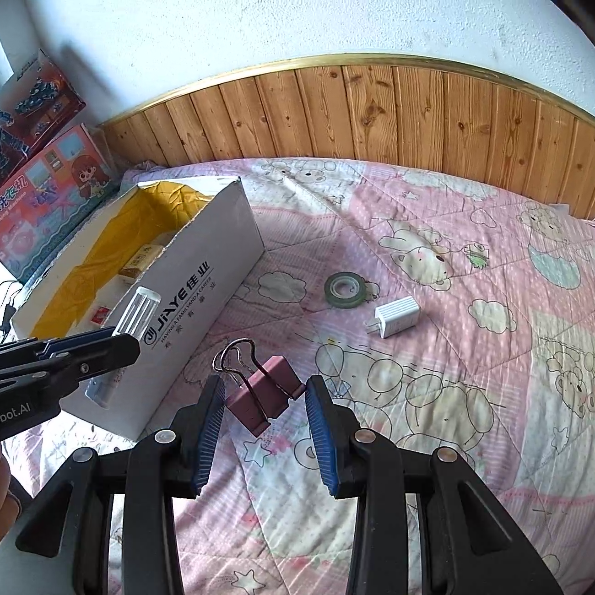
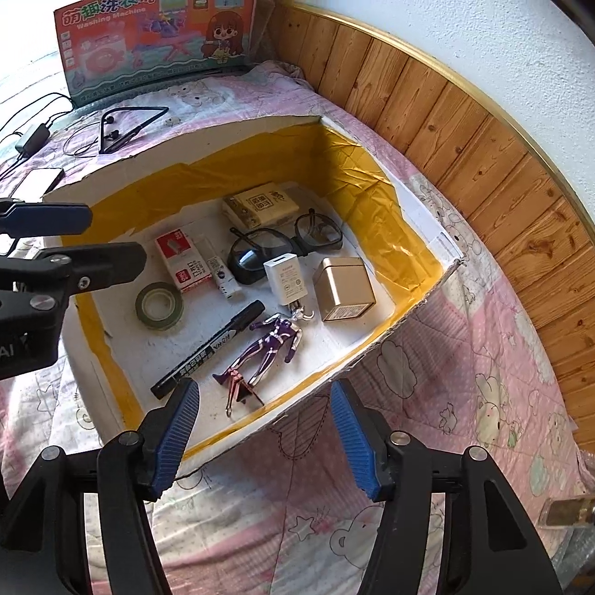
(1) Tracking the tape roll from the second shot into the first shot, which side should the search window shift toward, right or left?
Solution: Right
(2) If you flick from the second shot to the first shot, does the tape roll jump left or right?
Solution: Right
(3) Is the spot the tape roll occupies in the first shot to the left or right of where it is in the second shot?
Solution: Right
